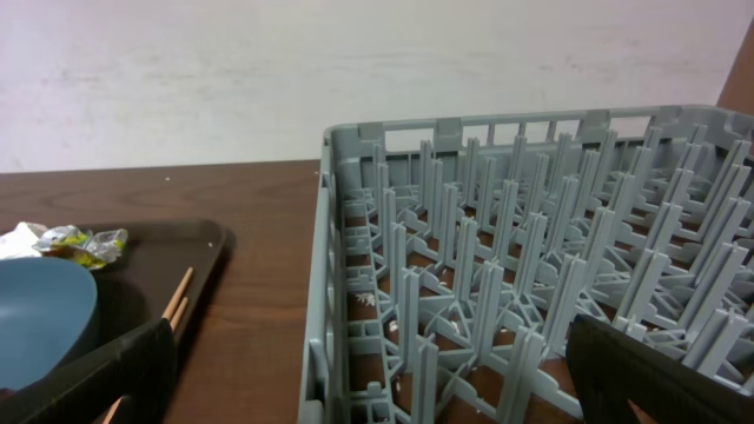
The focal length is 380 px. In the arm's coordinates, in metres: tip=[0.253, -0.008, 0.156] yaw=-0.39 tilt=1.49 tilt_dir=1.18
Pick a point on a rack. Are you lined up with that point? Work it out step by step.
Rack: pixel (530, 271)
Spot straight below the gripper: below the image
Gap right in the image ≈ 0.117 m
Gap up in the image ≈ 0.176 m
Image right, in the arm's axes = (cos(yaw), sin(yaw)) = (cos(-0.39), sin(-0.39)) = (0.925, -0.380)
Image up, in the arm's axes = (-sin(yaw), cos(yaw)) = (0.380, 0.925)
Move = gap right × image right + gap up × image up = 0.117 × (0.925, -0.380) + 0.176 × (0.380, 0.925) = (0.175, 0.118) m
New position = tip + move = (0.253, -0.008) + (0.175, 0.118) = (0.428, 0.110) m
Length of the move = √(0.175² + 0.118²) = 0.211 m
Lined up (within 0.02 m)? 0.211 ≥ 0.02, so no
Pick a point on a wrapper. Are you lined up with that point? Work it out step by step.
Wrapper: pixel (83, 243)
Spot straight below the gripper: below the image
Gap right in the image ≈ -0.272 m
Gap up in the image ≈ 0.221 m
Image right, in the arm's axes = (cos(yaw), sin(yaw)) = (cos(-0.39), sin(-0.39)) = (0.925, -0.380)
Image up, in the arm's axes = (-sin(yaw), cos(yaw)) = (0.380, 0.925)
Move = gap right × image right + gap up × image up = -0.272 × (0.925, -0.380) + 0.221 × (0.380, 0.925) = (-0.168, 0.308) m
New position = tip + move = (0.253, -0.008) + (-0.168, 0.308) = (0.085, 0.300) m
Length of the move = √((-0.168)² + 0.308²) = 0.351 m
Lined up (within 0.02 m)? 0.351 ≥ 0.02, so no
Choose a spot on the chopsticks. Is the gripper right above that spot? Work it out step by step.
Chopsticks: pixel (174, 302)
Spot straight below the gripper: below the image
Gap right in the image ≈ -0.186 m
Gap up in the image ≈ 0.189 m
Image right, in the arm's axes = (cos(yaw), sin(yaw)) = (cos(-0.39), sin(-0.39)) = (0.925, -0.380)
Image up, in the arm's axes = (-sin(yaw), cos(yaw)) = (0.380, 0.925)
Move = gap right × image right + gap up × image up = -0.186 × (0.925, -0.380) + 0.189 × (0.380, 0.925) = (-0.100, 0.246) m
New position = tip + move = (0.253, -0.008) + (-0.100, 0.246) = (0.153, 0.238) m
Length of the move = √((-0.100)² + 0.246²) = 0.266 m
Lined up (within 0.02 m)? 0.266 ≥ 0.02, so no
